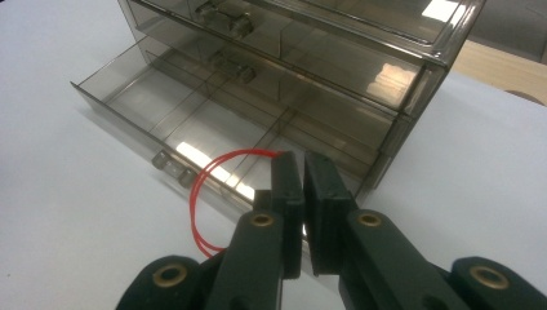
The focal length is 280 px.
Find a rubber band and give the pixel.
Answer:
(209, 194)

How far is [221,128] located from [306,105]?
0.080m

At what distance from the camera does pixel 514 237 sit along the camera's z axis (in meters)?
0.178

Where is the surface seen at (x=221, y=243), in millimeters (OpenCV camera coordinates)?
(-33, 56, 178)

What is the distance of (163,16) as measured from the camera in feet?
0.664

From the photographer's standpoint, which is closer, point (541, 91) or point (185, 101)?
point (185, 101)

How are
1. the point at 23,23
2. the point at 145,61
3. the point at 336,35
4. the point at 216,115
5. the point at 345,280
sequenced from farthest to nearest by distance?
the point at 23,23
the point at 145,61
the point at 216,115
the point at 336,35
the point at 345,280

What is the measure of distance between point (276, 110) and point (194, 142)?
0.227 feet

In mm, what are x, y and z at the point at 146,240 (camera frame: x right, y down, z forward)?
(-81, 55, 179)

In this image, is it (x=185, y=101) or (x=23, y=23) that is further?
(x=23, y=23)

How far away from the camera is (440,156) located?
0.211 metres

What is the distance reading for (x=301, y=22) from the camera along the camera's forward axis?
0.451 feet

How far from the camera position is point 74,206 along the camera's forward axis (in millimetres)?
192

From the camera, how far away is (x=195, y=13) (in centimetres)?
17.8

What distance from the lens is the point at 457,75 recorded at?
0.260 metres

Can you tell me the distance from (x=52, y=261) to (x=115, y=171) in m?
0.067

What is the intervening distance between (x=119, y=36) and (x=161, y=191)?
200mm

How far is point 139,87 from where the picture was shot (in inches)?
9.89
